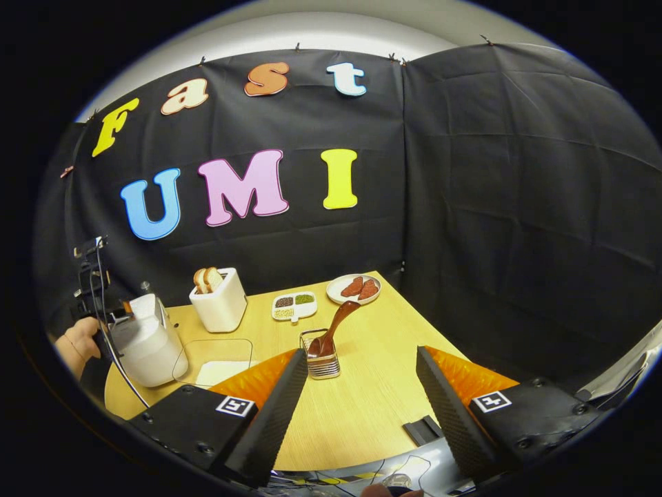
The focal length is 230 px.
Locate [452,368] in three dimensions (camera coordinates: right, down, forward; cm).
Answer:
(6.5, 7.6, 9.2)

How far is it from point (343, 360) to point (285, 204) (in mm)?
733

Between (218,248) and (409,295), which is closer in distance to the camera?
(218,248)

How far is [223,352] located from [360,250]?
2.659 ft

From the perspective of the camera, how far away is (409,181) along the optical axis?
1.03m

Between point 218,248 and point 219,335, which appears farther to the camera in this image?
point 218,248

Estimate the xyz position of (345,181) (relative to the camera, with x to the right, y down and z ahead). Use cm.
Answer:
(6.0, -35.0, 98.6)

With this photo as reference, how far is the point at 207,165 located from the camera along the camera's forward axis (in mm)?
781

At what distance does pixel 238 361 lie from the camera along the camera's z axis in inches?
19.81

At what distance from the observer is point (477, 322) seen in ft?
2.57

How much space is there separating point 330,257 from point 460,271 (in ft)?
2.00

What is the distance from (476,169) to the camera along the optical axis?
27.47 inches

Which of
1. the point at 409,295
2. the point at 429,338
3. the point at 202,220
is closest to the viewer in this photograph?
the point at 429,338

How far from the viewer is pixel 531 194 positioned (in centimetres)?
50.9

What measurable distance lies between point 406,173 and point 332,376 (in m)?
1.09

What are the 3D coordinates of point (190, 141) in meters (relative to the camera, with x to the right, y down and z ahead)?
(-0.635, -0.524, 0.712)

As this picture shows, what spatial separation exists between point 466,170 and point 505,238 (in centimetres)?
35.9

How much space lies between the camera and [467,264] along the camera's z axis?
82.1cm

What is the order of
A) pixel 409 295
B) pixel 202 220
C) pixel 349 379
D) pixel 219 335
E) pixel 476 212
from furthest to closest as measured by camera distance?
1. pixel 409 295
2. pixel 202 220
3. pixel 476 212
4. pixel 219 335
5. pixel 349 379

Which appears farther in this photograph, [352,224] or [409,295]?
[409,295]

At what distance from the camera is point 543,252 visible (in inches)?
19.54

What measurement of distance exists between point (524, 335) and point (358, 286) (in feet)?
2.44

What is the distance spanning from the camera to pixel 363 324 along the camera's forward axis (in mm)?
612
